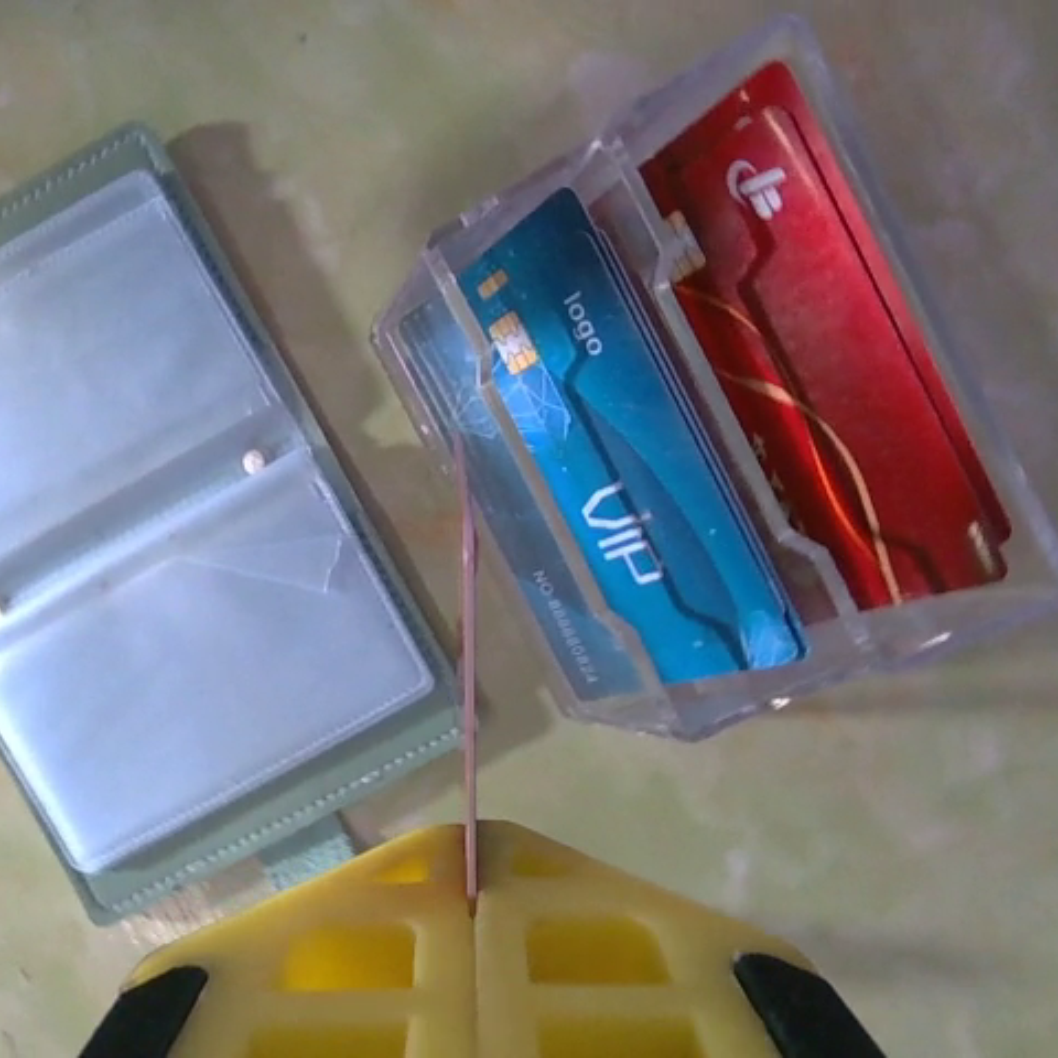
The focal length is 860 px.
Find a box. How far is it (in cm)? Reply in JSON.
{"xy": [735, 702], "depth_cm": 16.0}
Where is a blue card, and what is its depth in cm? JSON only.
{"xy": [624, 530], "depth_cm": 16.6}
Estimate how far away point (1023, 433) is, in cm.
19.5
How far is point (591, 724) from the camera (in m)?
0.202
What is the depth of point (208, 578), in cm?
19.3
